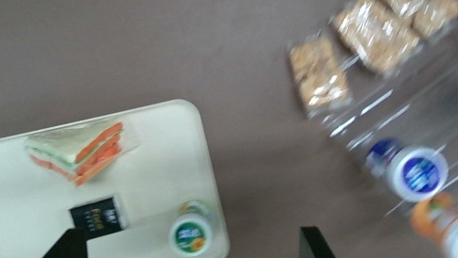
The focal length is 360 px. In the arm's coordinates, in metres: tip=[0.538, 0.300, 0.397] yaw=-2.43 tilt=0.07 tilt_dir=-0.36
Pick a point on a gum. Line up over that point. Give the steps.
Gum: at (191, 233)
Where the gripper would land: (224, 124)
Gap right in the picture ≈ -0.044 m
Gap up in the picture ≈ -0.137 m
Picture right, in the arm's axes = (cos(yaw), sin(yaw)) = (cos(-2.43), sin(-2.43)) = (-0.757, -0.653)
Picture up, in the arm's axes = (-sin(yaw), cos(yaw)) = (0.653, -0.757)
Move = gap right · picture right + gap up · picture up = -0.044 · (-0.757, -0.653) + (-0.137) · (0.653, -0.757) = (-0.056, 0.132) m
Target = tip + move = (0.538, 0.300) + (-0.056, 0.132) = (0.482, 0.432) m
Distance to move = √((-0.056)² + 0.132²) = 0.143 m
Lined up before the move (within 0.02 m)? 0.143 ≥ 0.02, so no
